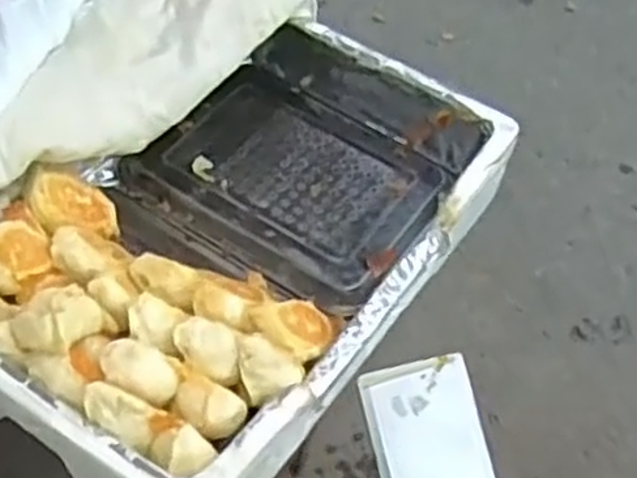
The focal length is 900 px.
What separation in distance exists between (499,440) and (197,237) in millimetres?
959

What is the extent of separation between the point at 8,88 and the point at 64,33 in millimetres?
138

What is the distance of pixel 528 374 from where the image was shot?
5.605 feet

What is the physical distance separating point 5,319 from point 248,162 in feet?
1.217

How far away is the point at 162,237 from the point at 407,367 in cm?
47.7

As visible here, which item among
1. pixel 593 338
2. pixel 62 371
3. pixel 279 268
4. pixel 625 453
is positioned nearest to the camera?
pixel 62 371

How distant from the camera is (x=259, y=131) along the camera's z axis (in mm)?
1109

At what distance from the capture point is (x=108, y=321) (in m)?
0.834

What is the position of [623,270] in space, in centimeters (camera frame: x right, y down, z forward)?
(64.8, 7.0, 197.6)

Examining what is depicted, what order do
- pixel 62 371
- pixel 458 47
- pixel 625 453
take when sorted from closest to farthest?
pixel 62 371, pixel 625 453, pixel 458 47

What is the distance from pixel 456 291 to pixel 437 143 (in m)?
0.833

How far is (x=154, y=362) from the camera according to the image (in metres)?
0.788

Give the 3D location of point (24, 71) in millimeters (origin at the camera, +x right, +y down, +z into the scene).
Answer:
(-305, -174, 932)

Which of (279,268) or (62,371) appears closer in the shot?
(62,371)

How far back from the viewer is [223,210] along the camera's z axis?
1029mm

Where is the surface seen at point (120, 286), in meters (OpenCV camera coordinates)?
(-0.189, 0.045, 0.854)

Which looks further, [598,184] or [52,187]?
[598,184]

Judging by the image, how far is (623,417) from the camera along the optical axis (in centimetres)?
171.4

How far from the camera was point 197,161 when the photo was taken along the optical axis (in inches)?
41.89

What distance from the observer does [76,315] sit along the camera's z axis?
2.572ft

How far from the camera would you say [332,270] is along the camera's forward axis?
38.59 inches

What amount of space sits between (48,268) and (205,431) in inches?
9.33
